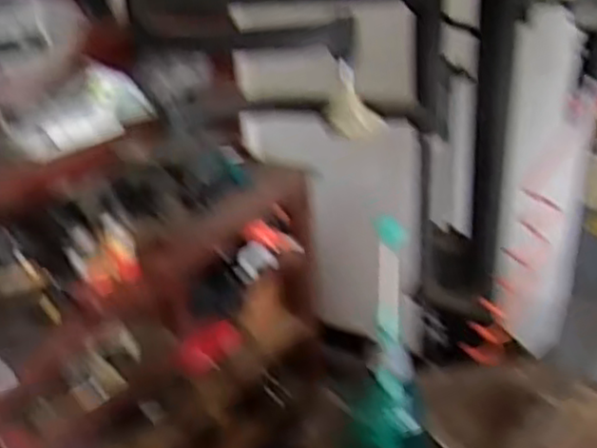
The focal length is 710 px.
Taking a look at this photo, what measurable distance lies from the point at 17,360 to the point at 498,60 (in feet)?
3.46

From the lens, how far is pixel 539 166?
1.38 m

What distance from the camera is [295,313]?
1.91 m

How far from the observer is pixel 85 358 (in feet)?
4.53

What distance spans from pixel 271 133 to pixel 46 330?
3.027 ft

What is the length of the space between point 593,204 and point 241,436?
3.424 ft

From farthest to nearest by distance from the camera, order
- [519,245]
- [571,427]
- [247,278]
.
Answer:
[247,278]
[519,245]
[571,427]

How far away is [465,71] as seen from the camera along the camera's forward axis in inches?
55.09

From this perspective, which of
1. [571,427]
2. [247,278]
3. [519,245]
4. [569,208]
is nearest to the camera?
[571,427]

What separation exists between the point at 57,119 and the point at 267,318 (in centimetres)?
73.0

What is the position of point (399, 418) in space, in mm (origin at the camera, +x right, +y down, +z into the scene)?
(142, 273, 977)

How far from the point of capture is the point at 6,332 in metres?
1.24

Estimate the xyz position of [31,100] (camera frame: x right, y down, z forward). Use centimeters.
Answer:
(-50.2, -23.2, 136.2)

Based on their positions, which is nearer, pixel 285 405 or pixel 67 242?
pixel 67 242

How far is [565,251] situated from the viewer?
136.5 centimetres

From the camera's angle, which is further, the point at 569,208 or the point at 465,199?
the point at 465,199

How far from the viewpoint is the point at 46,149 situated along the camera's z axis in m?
1.39

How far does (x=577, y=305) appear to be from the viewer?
1388 millimetres

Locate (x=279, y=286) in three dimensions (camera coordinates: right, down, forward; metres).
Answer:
(-0.050, 0.165, 1.846)

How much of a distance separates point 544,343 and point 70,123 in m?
1.07

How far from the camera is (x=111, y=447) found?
153.9 centimetres

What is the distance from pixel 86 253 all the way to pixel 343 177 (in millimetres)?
680

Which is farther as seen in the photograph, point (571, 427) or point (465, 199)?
point (465, 199)
